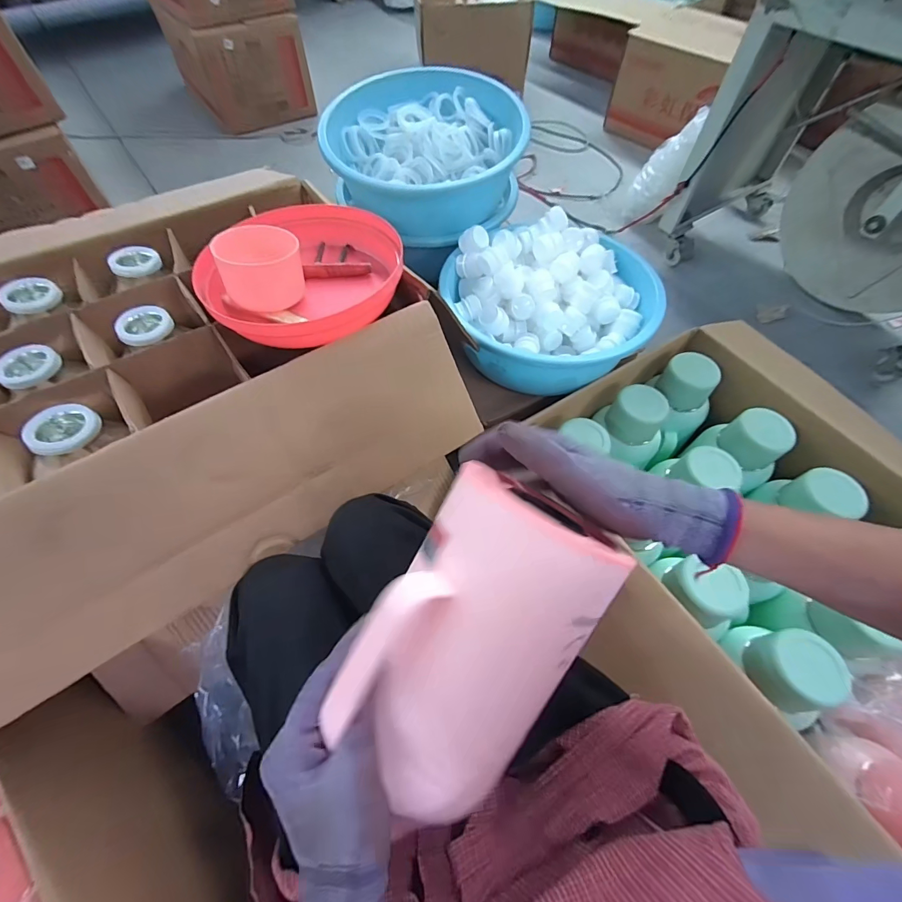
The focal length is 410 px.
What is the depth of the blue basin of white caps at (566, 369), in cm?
71.1
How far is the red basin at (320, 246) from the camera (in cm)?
48.8
